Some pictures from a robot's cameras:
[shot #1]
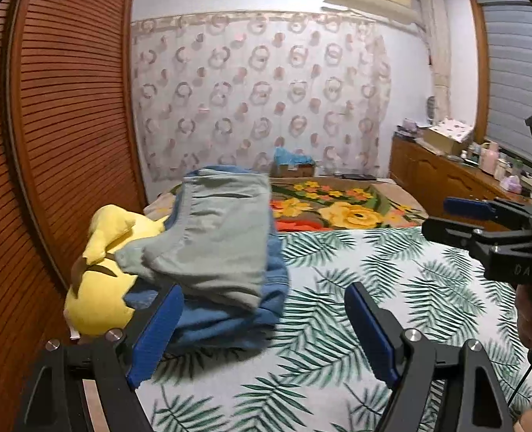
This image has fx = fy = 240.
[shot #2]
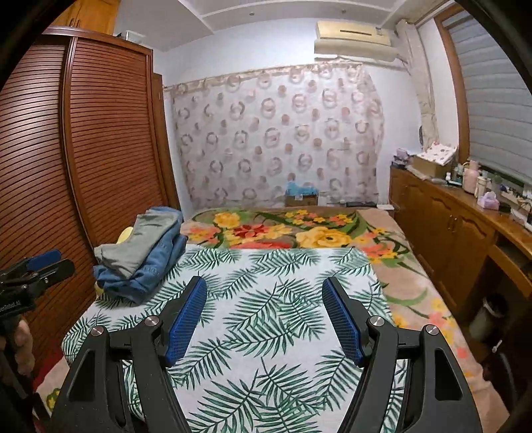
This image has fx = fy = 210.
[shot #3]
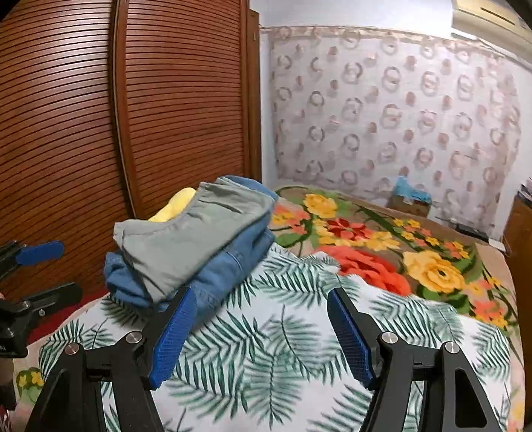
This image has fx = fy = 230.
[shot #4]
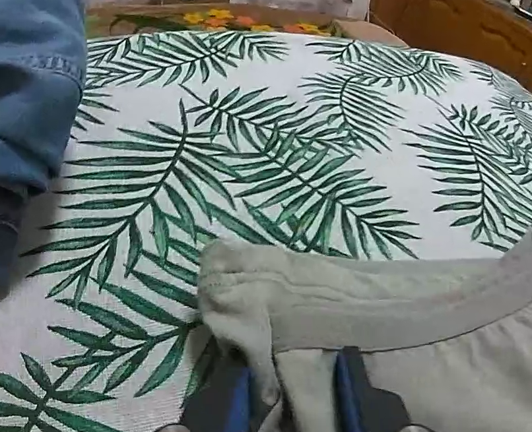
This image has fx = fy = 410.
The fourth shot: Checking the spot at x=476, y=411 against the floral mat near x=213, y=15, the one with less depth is the spot at x=476, y=411.
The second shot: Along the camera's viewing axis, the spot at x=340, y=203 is 2.21 m out.
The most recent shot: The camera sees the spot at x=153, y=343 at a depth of 0.14 m.
